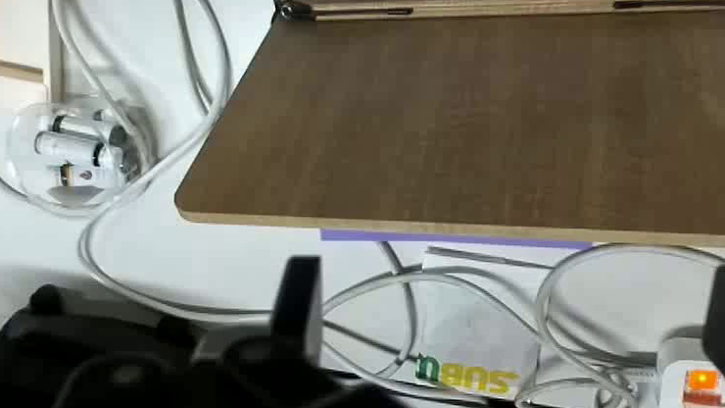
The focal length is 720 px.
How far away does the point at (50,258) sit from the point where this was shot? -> around 840 millimetres
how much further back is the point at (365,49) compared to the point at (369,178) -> around 111 millimetres
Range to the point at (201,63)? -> around 692 millimetres
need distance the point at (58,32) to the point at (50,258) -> around 270 millimetres
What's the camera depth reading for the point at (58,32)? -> around 712 millimetres
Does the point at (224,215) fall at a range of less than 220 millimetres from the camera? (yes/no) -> no
